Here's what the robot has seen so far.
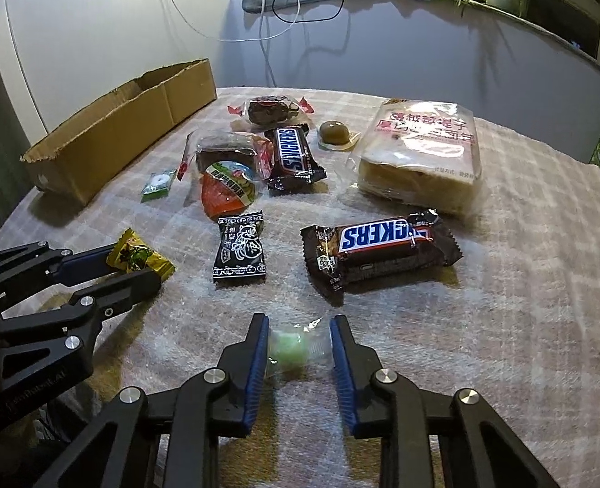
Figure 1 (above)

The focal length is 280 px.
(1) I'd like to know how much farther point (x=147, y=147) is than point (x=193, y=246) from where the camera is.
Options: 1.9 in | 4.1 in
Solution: 4.1 in
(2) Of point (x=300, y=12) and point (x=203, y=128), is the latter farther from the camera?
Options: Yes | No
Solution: No
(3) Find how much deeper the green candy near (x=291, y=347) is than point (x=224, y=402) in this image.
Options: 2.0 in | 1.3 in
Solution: 2.0 in
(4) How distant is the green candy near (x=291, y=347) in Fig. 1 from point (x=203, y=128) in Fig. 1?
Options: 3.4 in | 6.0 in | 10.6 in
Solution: 10.6 in
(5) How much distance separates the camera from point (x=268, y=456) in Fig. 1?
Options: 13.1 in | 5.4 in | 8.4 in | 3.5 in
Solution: 3.5 in
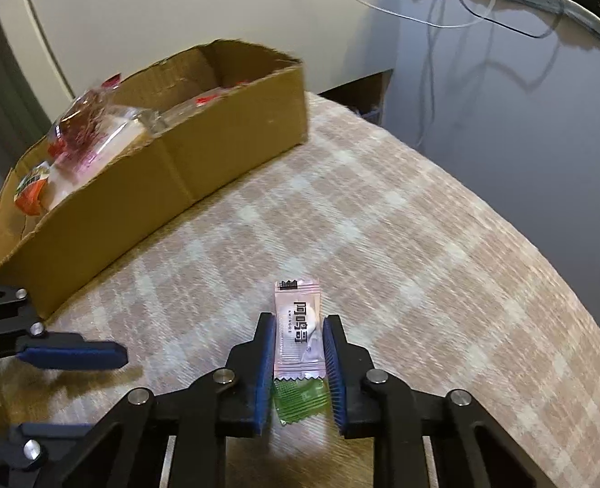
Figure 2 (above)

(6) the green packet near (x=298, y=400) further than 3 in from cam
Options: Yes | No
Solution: Yes
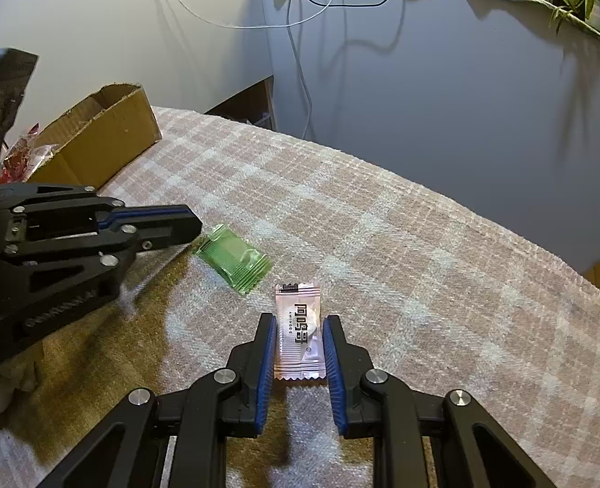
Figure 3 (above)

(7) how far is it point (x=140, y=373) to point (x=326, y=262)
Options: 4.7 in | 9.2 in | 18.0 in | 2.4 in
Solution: 4.7 in
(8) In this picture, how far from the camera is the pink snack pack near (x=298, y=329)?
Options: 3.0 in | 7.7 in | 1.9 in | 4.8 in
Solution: 4.8 in
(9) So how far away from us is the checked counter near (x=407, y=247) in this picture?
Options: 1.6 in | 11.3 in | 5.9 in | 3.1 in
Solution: 5.9 in
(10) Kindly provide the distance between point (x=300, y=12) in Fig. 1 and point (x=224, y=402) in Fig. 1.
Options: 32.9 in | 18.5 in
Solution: 32.9 in
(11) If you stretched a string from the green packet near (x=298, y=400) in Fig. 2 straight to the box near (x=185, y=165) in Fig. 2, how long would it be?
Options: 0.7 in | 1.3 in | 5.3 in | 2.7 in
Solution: 5.3 in
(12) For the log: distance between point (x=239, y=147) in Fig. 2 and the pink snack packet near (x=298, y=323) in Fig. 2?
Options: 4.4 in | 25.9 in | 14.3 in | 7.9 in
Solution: 4.4 in
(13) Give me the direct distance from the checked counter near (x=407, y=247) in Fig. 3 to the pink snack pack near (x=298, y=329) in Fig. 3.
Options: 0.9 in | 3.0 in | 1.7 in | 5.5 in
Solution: 3.0 in
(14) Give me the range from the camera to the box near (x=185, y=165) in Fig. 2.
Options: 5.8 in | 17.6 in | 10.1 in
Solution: 5.8 in
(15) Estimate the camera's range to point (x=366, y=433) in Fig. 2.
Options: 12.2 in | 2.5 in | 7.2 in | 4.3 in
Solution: 2.5 in
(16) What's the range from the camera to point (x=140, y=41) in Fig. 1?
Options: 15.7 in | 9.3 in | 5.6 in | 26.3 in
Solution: 15.7 in
